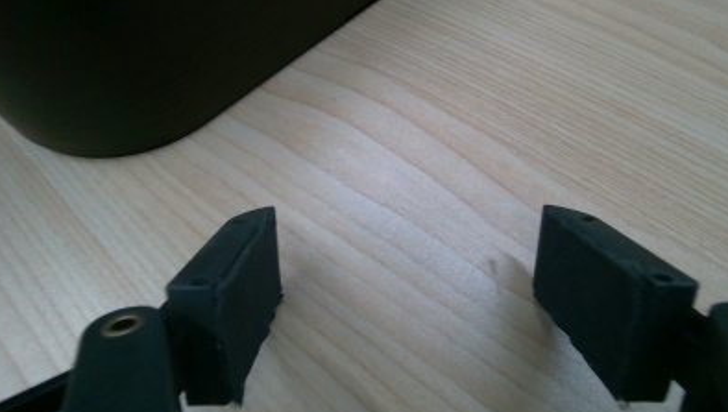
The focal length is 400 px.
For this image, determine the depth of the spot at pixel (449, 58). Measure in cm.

14.8

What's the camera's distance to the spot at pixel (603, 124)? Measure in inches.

5.1

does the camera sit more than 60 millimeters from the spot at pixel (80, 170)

yes

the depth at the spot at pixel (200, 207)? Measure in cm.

11.7

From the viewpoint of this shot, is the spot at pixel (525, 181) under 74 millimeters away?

no

